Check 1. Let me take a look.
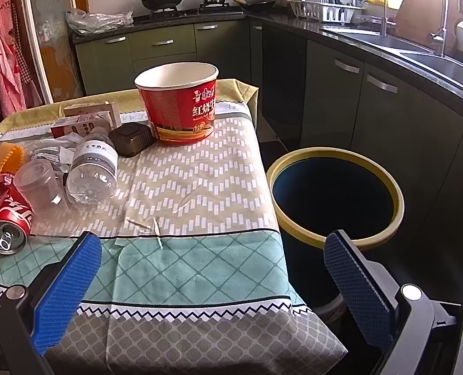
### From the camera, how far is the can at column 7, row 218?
0.226 m

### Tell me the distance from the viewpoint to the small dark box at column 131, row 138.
0.397 m

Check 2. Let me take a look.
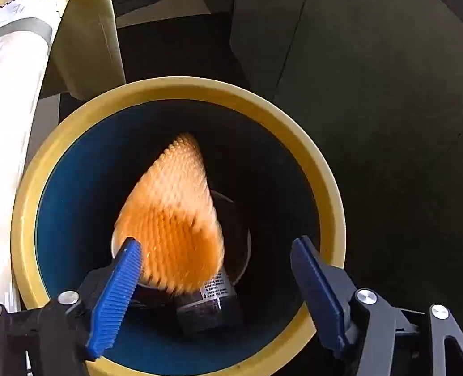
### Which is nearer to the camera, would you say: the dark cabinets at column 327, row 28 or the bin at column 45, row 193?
The bin

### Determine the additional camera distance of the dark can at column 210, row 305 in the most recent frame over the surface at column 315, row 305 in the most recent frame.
0.140 m

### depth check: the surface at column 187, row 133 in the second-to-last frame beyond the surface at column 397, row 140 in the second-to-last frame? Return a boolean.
False

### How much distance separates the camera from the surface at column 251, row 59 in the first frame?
1.819 m

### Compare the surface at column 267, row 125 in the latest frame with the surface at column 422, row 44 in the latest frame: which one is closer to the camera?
The surface at column 267, row 125 in the latest frame

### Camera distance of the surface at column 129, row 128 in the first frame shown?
0.421 m

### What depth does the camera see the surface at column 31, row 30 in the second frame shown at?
0.171 m

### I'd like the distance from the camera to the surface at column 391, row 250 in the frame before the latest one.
0.752 m

